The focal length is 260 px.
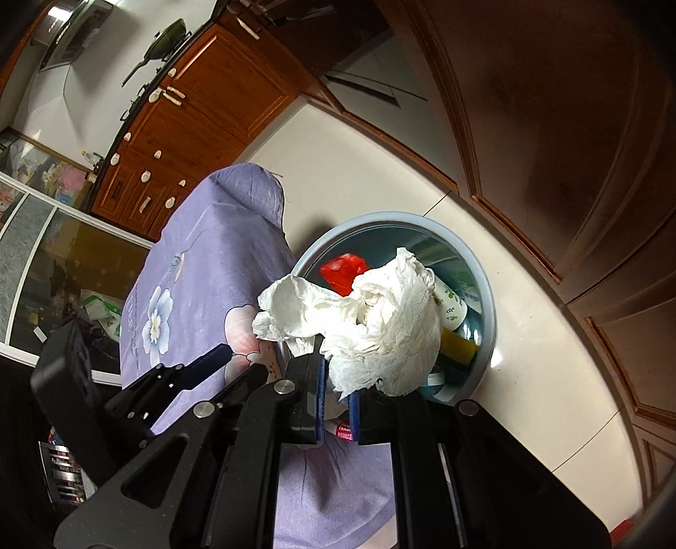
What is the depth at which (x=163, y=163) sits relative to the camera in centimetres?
106.8

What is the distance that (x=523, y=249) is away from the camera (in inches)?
16.78

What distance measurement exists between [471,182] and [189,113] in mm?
1267

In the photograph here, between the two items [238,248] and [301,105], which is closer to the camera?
[238,248]

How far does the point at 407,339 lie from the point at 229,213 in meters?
0.37

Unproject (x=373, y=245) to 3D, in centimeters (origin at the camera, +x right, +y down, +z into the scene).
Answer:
(4.6, -3.3, 30.3)

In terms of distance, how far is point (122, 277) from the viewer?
1.35m

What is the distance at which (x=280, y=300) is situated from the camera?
0.427ft

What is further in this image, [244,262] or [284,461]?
[244,262]

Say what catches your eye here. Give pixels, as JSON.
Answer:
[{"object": "crumpled white paper towel", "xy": [372, 321]}]

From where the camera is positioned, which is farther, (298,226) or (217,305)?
(298,226)

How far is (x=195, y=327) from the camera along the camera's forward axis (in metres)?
0.30

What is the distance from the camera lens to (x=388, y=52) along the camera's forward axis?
0.931 ft

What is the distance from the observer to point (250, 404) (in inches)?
2.67

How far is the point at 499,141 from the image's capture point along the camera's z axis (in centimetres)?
26.4

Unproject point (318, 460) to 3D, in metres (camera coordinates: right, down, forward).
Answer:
(-0.015, 0.172, 0.192)

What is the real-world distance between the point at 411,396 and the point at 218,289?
0.27m

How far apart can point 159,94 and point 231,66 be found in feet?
1.22
